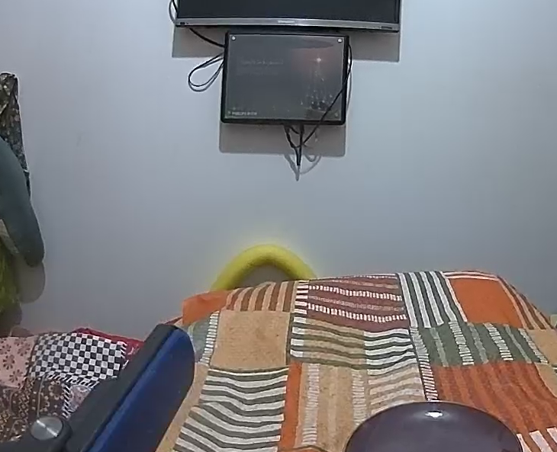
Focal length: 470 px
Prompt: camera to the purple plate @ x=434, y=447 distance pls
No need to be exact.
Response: 0.48 metres.

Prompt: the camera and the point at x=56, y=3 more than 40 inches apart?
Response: Yes.

